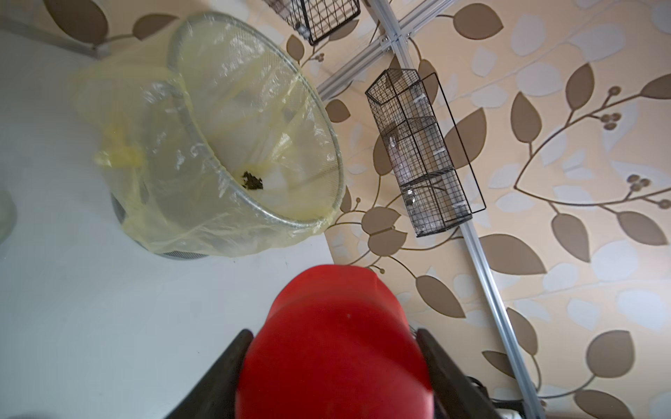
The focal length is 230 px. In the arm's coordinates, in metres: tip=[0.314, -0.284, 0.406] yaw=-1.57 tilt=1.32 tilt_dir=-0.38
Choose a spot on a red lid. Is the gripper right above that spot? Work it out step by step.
Red lid: at (333, 344)
Where the gripper would land: (335, 342)
Error right in the picture: about -0.021 m
Error up in the picture: about -0.005 m
Picture right, in the arm's axes = (cos(yaw), sin(yaw)) = (cos(-1.57), sin(-1.57)) = (0.001, -1.000)
Picture up, in the arm's axes = (-sin(yaw), cos(yaw)) = (1.000, 0.001)
Move = error right * picture right + error up * picture up = -0.021 * (0.001, -1.000) + (-0.005) * (1.000, 0.001) = (-0.005, 0.021) m
Goal = tip + move = (0.314, -0.284) + (-0.005, 0.021) = (0.309, -0.263) m
Length of the move = sqrt((-0.005)^2 + 0.021^2) = 0.022 m
Lined up (within 0.02 m)? 0.022 >= 0.02, so no
